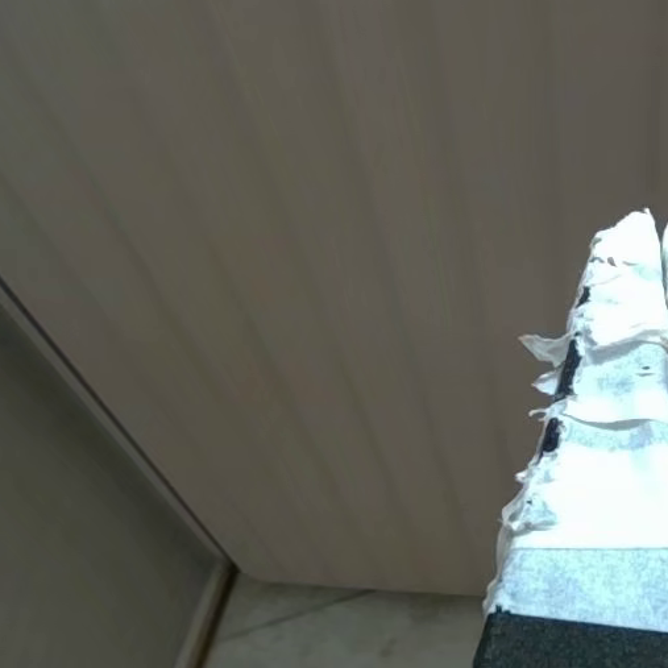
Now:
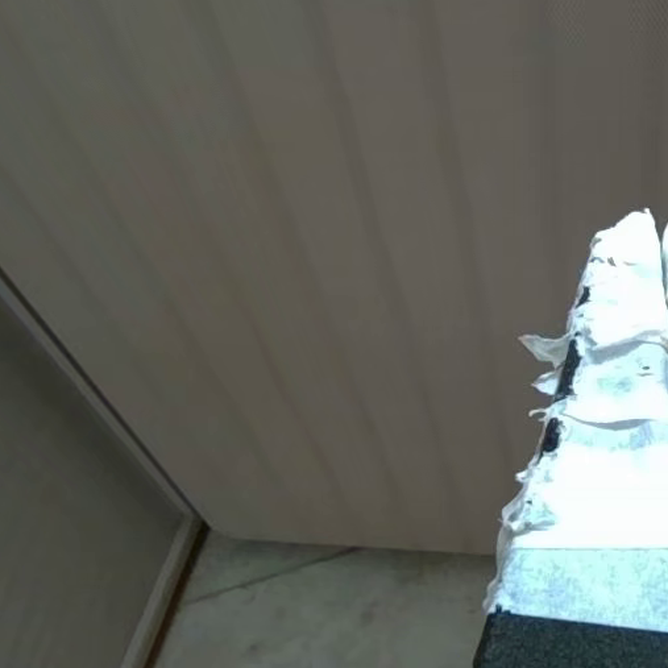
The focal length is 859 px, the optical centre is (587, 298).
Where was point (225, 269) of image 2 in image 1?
[270, 361]
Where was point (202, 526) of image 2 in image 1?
[230, 567]
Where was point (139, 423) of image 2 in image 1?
[180, 480]
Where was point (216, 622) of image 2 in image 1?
[247, 657]
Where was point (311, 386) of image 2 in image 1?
[341, 454]
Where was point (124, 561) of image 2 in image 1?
[164, 603]
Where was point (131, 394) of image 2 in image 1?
[175, 457]
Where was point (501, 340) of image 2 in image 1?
[513, 420]
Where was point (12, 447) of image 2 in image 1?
[70, 507]
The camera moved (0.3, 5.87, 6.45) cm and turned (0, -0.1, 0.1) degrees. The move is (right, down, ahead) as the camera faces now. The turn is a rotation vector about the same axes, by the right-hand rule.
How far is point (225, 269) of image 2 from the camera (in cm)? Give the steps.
In image 1: (270, 361)
Lens distortion: small
Corrected for the turn = (270, 361) rotated by (0, 0.1, -0.1) degrees = (272, 362)
Parallax in y = 362 - 269 = 93 px
Pixels from centre = 362 - 298 = 64 px
Depth = (focal length * move down - pixels from centre * move ahead) / parallax = (859 * 5.87 - 64 * 6.45) / 93 = (5042.33 - 412.8) / 93 = 4629.53 / 93 = 49.8 cm
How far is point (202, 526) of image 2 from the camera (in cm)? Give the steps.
In image 1: (230, 567)
Lens distortion: small
Corrected for the turn = (230, 567) rotated by (0, 0.1, -0.1) degrees = (232, 567)
Parallax in y = 567 - 526 = 41 px
Pixels from centre = 567 - 298 = 269 px
Depth = (focal length * move down - pixels from centre * move ahead) / parallax = (859 * 5.87 - 269 * 6.45) / 41 = (5042.33 - 1735.05) / 41 = 3307.28 / 41 = 80.7 cm
